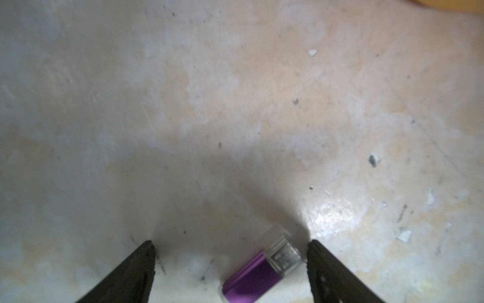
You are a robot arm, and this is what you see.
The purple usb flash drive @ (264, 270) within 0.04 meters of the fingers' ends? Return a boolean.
True

